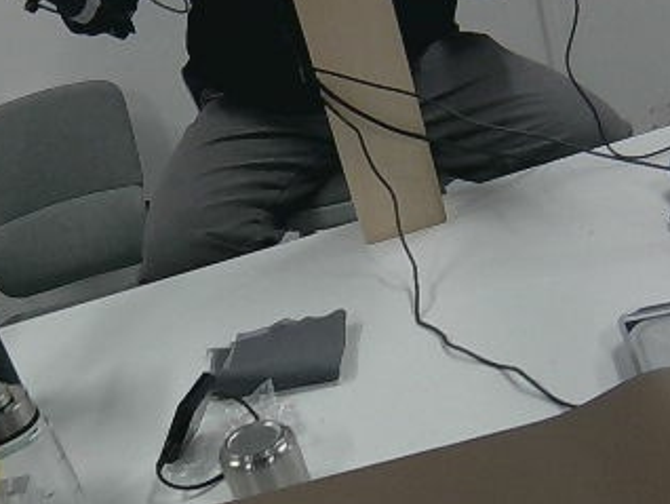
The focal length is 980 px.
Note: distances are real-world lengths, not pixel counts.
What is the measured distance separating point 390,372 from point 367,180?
0.933 feet

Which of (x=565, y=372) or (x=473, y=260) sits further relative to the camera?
(x=473, y=260)

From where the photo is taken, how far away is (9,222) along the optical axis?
2272 millimetres

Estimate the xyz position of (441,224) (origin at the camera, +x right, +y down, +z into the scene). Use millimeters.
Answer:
(123, -31, 1174)

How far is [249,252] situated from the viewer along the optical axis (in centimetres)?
133.1

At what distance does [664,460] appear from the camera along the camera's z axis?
481 millimetres

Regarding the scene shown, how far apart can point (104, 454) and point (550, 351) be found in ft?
1.335

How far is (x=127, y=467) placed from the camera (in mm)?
844

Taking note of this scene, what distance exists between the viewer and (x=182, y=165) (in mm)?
1394

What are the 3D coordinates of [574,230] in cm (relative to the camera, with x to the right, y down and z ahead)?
(24.8, -2.0, 105.9)

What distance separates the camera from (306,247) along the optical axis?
49.25 inches

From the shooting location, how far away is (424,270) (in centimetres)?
107.0

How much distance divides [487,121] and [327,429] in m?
0.635

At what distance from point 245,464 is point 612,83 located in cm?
198.3

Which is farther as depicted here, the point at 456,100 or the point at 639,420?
the point at 456,100

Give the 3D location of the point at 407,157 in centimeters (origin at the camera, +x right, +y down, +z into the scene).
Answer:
(7.7, -10.1, 108.6)

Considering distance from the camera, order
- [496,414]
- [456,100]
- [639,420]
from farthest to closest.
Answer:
[456,100]
[496,414]
[639,420]

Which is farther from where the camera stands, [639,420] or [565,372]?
[565,372]

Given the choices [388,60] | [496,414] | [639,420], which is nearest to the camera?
[639,420]

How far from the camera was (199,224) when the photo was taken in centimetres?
129.4

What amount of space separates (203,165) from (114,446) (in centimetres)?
57.0

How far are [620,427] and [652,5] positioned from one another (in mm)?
2075

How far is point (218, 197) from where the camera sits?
1.331 m
